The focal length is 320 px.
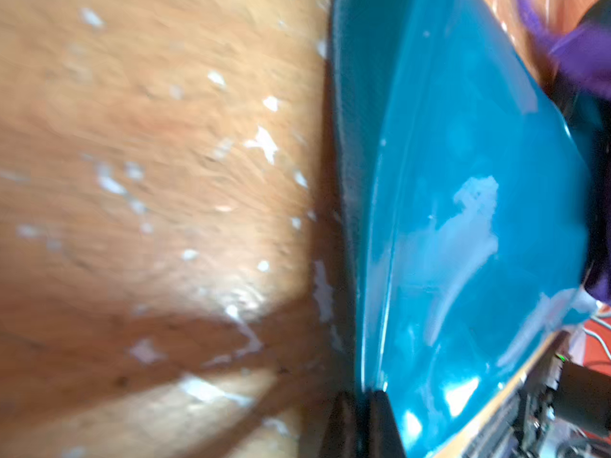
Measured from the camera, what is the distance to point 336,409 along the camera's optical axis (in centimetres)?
8.6

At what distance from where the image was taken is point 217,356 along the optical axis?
0.290ft

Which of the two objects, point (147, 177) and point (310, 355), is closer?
point (147, 177)

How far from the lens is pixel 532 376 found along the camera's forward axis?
297 mm

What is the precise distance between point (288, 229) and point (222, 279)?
0.02 metres

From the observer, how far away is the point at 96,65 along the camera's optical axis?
6.6cm

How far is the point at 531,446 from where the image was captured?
30.6 centimetres

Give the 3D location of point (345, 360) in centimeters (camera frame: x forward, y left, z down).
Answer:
(11.9, -1.6, 4.5)

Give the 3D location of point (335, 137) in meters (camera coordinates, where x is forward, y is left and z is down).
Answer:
(0.101, -0.010, -0.027)

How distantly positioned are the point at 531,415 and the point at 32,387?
1.263 ft

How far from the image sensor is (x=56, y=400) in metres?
0.07

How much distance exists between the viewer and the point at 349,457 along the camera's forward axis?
0.233 ft

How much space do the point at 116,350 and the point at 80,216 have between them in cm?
2.7

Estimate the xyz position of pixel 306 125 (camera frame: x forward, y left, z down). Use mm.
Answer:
(95, -1, -28)

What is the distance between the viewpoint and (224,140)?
0.08 meters

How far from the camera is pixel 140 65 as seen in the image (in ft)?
0.23

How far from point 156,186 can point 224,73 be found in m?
0.03

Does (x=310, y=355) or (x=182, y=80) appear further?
(x=310, y=355)

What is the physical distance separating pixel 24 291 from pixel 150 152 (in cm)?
3.1
